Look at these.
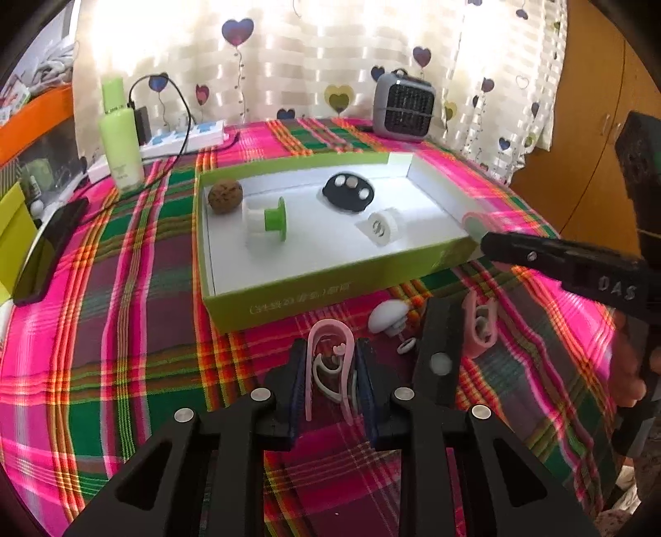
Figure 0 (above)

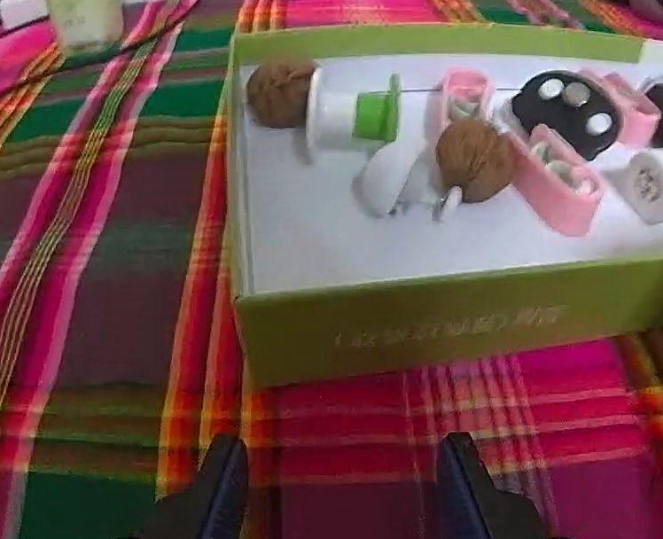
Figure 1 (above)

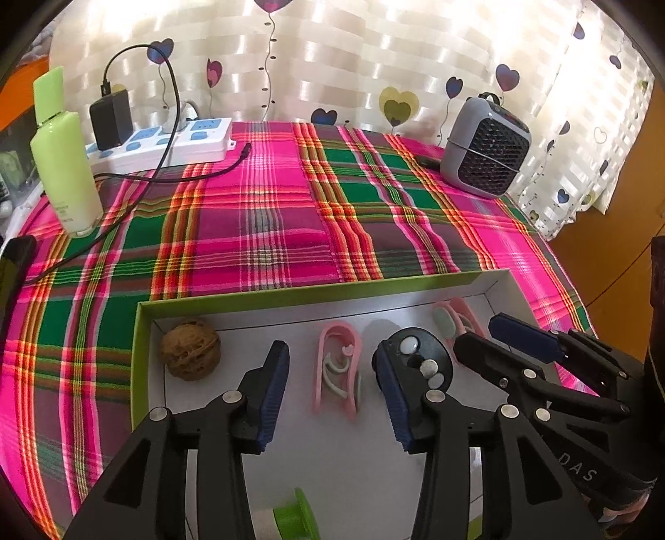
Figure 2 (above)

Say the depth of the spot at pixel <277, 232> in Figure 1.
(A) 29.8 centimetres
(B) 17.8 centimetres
B
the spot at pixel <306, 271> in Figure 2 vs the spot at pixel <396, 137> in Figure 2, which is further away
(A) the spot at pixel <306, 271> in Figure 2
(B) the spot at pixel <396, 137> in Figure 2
B
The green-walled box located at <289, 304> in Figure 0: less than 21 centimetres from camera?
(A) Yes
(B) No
A
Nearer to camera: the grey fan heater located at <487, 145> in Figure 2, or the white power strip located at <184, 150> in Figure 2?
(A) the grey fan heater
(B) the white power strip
B
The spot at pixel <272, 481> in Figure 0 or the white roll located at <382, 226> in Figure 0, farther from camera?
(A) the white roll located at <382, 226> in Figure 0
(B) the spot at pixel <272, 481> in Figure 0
A
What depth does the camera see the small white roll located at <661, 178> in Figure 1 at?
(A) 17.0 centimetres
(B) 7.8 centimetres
A
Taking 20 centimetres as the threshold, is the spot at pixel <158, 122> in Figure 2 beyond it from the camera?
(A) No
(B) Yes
B
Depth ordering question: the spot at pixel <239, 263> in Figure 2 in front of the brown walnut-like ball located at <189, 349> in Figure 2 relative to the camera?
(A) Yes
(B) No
B
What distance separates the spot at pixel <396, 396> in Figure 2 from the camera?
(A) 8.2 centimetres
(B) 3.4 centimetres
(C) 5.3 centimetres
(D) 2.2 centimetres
A
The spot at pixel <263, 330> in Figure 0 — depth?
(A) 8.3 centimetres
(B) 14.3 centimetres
B
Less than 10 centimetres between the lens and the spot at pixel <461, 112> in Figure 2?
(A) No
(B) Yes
A
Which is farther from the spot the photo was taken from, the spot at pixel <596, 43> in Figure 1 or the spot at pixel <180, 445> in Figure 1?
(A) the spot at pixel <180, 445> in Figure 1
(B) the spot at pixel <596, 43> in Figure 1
B
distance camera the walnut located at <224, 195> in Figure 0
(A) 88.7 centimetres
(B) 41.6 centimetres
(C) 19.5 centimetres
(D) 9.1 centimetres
C
